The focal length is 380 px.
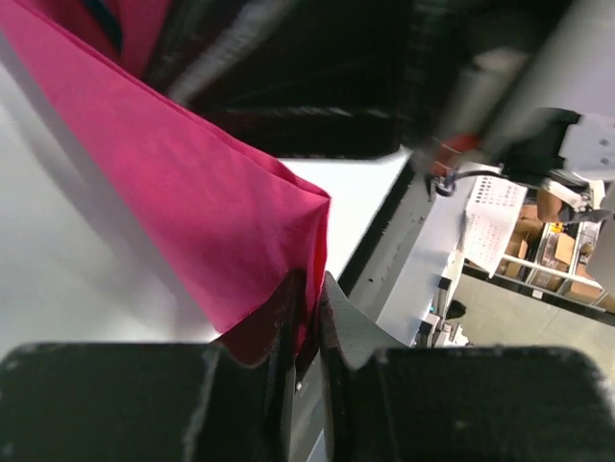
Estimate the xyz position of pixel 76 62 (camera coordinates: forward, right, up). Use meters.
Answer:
(0.089, -0.056, 0.041)

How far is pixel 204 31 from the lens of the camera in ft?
0.259

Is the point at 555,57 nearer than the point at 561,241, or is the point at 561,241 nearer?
the point at 555,57

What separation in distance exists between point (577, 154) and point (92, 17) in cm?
44.7

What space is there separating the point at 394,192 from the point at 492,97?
303 millimetres

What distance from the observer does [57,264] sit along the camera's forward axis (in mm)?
109

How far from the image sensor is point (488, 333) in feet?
13.840

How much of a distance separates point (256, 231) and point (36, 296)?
66mm

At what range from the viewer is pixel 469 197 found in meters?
0.866

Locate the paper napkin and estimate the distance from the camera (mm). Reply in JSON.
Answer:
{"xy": [192, 212], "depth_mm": 117}

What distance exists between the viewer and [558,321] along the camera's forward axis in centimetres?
395.5

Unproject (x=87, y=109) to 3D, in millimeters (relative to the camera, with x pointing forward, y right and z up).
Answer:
(96, -58, 32)

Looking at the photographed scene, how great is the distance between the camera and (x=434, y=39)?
6.9 centimetres

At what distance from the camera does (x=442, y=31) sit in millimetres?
68

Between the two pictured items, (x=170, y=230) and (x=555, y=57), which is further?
(x=170, y=230)

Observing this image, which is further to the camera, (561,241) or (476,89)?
(561,241)

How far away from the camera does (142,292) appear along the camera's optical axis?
140 mm

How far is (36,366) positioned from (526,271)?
4.666 meters
